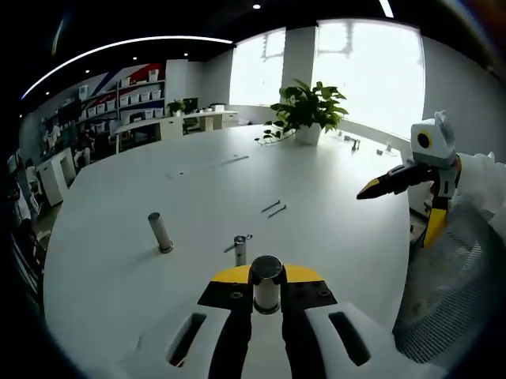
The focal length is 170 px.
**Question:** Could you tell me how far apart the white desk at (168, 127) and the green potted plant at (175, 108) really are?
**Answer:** 61.0 centimetres

